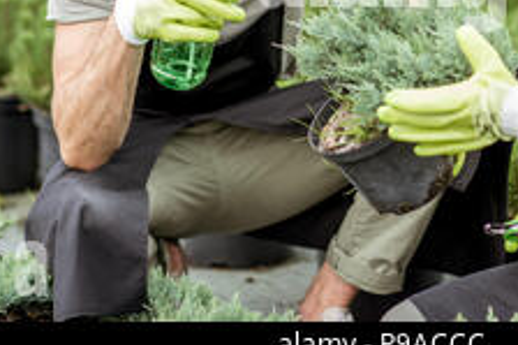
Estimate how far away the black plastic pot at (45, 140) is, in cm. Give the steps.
Edge pixels: (35, 108), (42, 182)
Physical size: about 22.6 cm
Size in the image = sqrt((42 - 35)^2 + (182 - 108)^2) = 74 px
Focal length: about 1220 px
Depth = focal length * physical size / size in the image = 1220 * 22.6 / 74 = 372.6 cm
